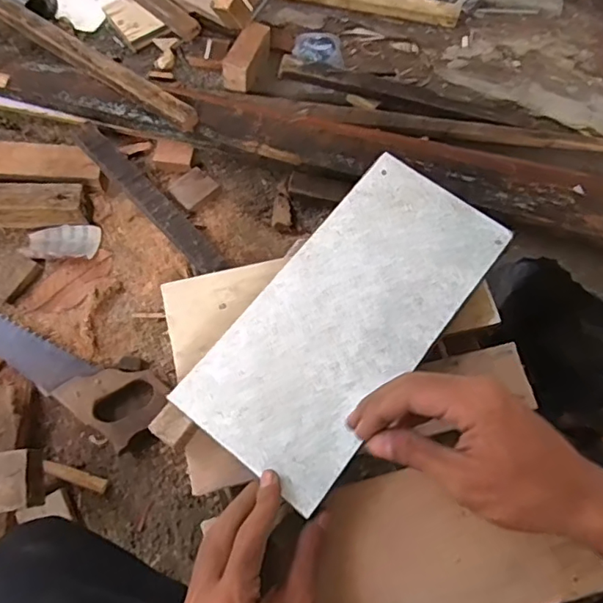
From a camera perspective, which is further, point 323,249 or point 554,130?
point 554,130

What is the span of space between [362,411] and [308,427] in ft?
0.226

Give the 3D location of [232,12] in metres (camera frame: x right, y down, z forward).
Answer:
(-0.104, -0.440, 0.809)

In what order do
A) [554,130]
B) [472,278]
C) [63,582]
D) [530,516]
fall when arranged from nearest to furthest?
[530,516] < [63,582] < [472,278] < [554,130]

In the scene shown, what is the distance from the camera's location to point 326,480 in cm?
37.9

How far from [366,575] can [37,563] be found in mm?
236

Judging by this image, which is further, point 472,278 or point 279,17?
point 279,17

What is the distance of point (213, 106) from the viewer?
768 millimetres

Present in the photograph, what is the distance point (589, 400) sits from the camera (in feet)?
2.177

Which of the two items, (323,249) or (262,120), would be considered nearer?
(323,249)

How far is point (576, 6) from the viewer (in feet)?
3.108

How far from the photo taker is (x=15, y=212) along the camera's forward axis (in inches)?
28.10

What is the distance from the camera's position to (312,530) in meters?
0.371

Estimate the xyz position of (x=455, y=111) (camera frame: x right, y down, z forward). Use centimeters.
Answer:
(23.5, -29.0, 82.2)

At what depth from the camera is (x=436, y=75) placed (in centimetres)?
89.1

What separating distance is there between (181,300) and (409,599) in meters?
0.291

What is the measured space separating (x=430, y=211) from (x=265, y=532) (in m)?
0.286

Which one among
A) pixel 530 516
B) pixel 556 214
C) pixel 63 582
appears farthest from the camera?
pixel 556 214

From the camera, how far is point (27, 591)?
0.375m

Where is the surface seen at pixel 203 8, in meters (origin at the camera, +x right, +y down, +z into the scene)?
(-0.159, -0.477, 0.865)

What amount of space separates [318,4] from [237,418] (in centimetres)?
80.2

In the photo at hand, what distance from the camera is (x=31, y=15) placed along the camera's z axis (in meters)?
0.790

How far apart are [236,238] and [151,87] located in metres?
0.239
